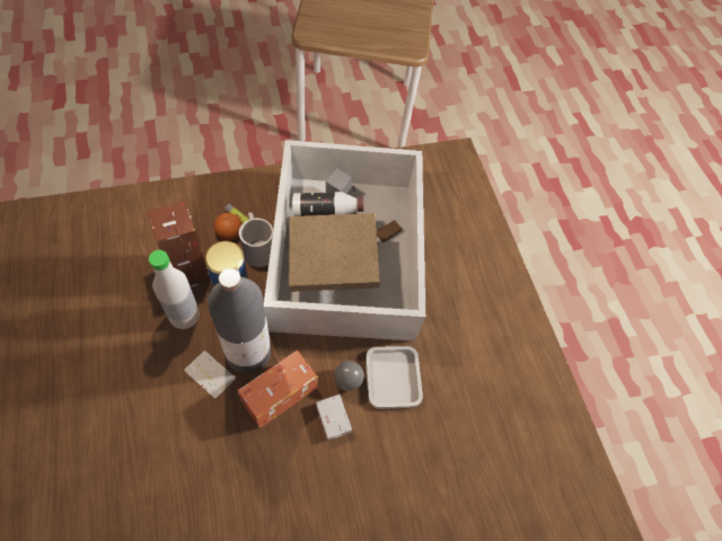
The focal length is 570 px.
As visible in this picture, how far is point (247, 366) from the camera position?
1.081 metres

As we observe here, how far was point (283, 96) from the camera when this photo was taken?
230.5 centimetres

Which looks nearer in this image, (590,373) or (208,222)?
(208,222)

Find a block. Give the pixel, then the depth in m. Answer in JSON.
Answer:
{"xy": [388, 231], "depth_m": 1.276}

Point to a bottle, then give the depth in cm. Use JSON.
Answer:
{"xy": [240, 321], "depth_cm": 90.8}

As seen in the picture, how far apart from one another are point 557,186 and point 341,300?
1327 mm

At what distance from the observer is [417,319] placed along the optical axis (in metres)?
1.080

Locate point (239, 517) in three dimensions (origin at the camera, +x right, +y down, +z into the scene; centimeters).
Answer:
(-20.9, 42.6, 98.8)

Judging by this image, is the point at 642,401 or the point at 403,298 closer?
the point at 403,298

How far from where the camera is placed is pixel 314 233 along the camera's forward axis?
116.0 centimetres

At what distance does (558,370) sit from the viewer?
1168 millimetres

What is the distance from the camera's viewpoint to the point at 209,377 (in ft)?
3.615

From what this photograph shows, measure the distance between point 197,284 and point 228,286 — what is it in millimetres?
364

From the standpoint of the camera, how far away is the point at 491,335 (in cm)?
119.3

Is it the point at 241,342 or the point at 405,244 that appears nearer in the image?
the point at 241,342

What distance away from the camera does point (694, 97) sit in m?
2.496

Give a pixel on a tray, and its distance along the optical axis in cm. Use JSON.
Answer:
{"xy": [393, 378], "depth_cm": 112.8}

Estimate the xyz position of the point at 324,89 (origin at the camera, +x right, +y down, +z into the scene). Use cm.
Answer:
(-15.0, -73.9, 234.1)

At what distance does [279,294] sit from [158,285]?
10.41 inches

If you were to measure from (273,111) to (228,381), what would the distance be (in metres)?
1.439
